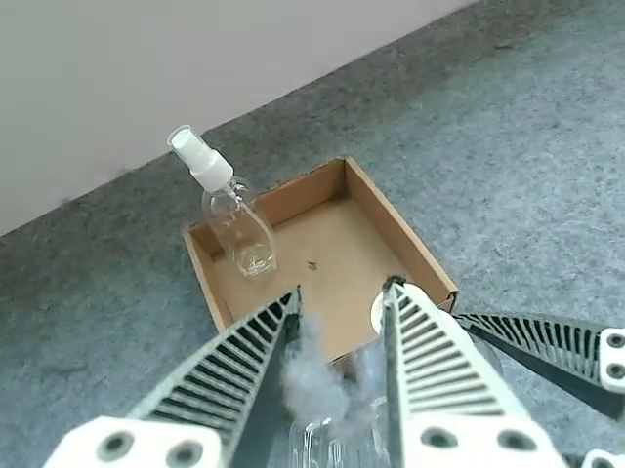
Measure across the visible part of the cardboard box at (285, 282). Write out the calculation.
True size ≈ 15.4 cm
Endpoints: (211, 317), (409, 225)
Size in pixels = √((409 − 211)² + (317 − 225)²) = 218 px
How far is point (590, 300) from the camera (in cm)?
31.2
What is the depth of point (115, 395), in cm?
32.7
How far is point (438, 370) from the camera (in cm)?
9.4
